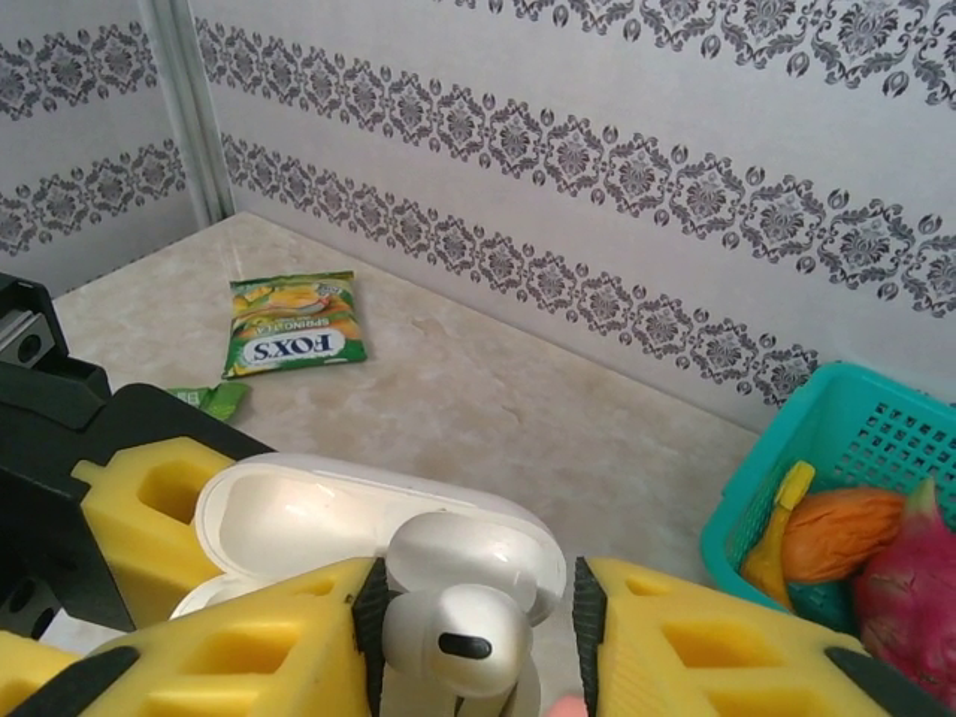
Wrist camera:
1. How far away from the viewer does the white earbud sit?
0.082 m.
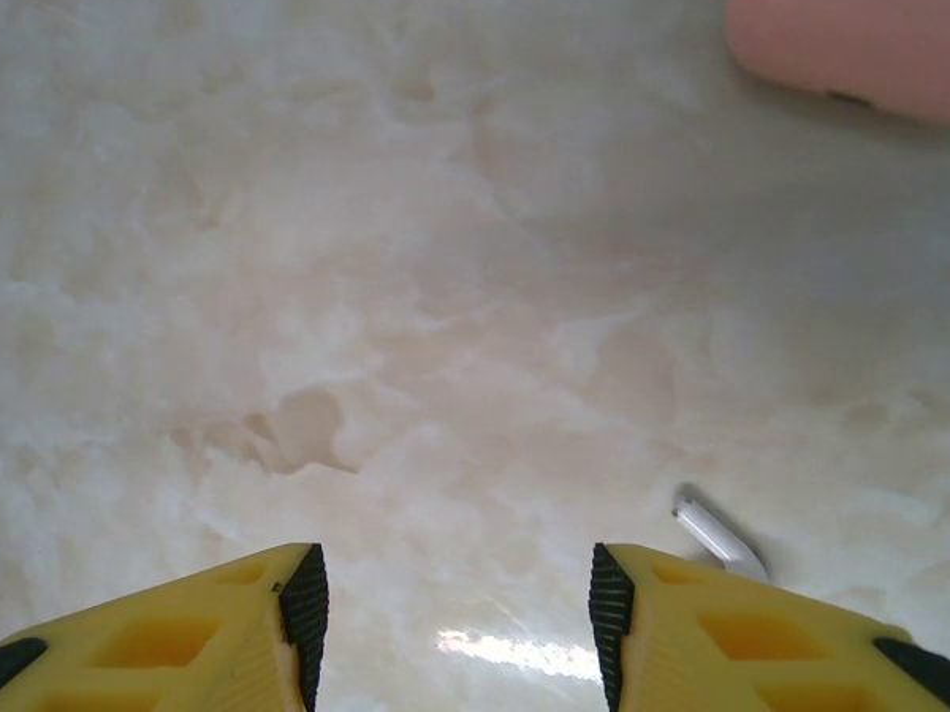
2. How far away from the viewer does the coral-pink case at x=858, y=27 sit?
0.112 m.
